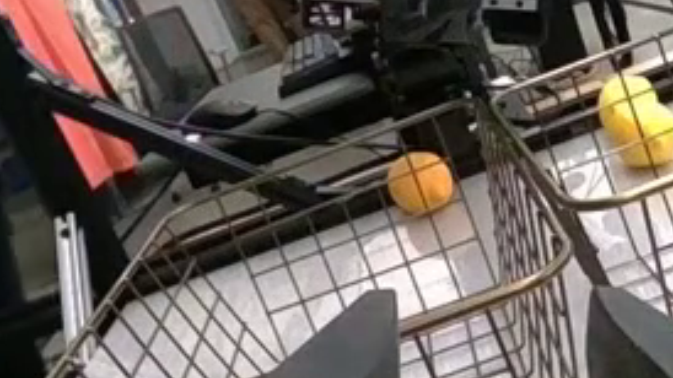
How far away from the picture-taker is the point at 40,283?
3.092 feet

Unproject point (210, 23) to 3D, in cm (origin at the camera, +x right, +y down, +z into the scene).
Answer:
(-78.7, -105.6, 519.5)

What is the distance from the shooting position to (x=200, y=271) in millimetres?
816

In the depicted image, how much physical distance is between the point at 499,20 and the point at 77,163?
43.5 centimetres

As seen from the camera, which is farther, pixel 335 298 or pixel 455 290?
pixel 335 298

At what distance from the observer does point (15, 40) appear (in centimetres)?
76.3

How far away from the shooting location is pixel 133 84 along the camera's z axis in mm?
5428

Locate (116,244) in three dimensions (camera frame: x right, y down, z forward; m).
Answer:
(-0.217, 0.056, 0.823)

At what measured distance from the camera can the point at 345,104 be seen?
1124mm

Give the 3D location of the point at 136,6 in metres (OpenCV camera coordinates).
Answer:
(-1.254, -1.164, 5.231)

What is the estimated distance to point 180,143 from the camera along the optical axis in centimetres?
77.8

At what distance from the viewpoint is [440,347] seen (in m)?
0.484

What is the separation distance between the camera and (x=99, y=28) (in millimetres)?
5326

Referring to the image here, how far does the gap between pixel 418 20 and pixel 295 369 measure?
19.27 inches

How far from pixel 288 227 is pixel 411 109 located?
17.2cm

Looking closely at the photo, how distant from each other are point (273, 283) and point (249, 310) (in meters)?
0.039

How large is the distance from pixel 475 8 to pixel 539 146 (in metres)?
0.256

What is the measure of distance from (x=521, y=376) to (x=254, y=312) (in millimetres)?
295

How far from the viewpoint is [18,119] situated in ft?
2.538
